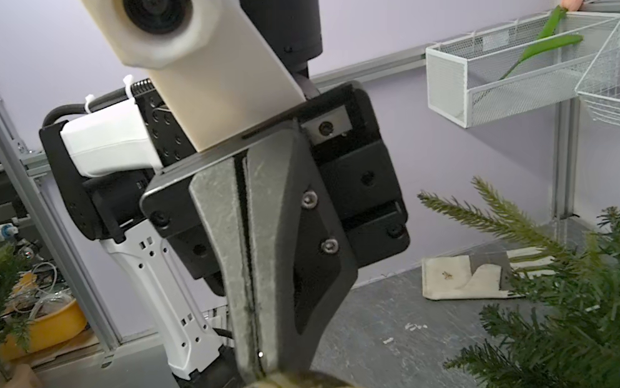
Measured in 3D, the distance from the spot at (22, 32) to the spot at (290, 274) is 750 millimeters.
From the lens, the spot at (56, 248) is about 767 millimeters away.
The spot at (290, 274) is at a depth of 115 millimeters.
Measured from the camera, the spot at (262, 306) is 107 millimeters away.
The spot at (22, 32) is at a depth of 667 millimeters.
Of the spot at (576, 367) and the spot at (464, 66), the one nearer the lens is the spot at (576, 367).
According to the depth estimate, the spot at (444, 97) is 728 millimeters from the camera.
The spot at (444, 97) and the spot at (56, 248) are 741 millimeters apart.
